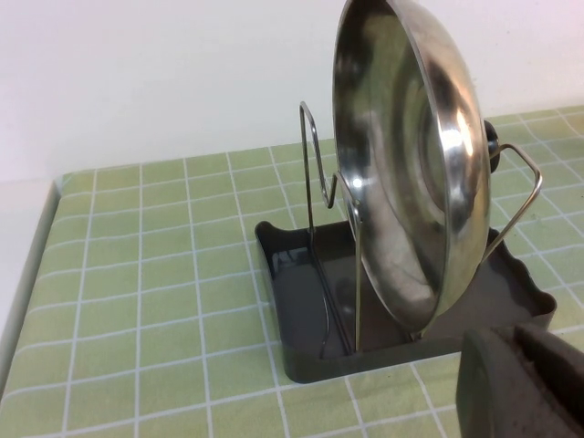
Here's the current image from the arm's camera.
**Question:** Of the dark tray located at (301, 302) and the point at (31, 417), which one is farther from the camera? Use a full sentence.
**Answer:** Of the two, the point at (31, 417) and the dark tray located at (301, 302), the farther is the dark tray located at (301, 302).

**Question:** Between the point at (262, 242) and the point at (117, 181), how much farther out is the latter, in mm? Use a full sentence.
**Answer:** The depth gap between the point at (262, 242) and the farther point at (117, 181) is 106 mm.

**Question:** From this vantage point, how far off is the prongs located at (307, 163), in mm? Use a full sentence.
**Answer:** The prongs located at (307, 163) are at a depth of 552 mm.

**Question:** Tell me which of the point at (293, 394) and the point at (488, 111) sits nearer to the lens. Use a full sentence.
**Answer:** Of the point at (293, 394) and the point at (488, 111), the lower depth value goes to the point at (293, 394).

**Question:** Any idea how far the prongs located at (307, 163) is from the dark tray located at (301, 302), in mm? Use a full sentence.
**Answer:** The segment joining the prongs located at (307, 163) and the dark tray located at (301, 302) has a length of 168 mm.

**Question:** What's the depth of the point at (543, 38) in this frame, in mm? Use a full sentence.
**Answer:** Seen from the camera, the point at (543, 38) lies at a depth of 599 mm.

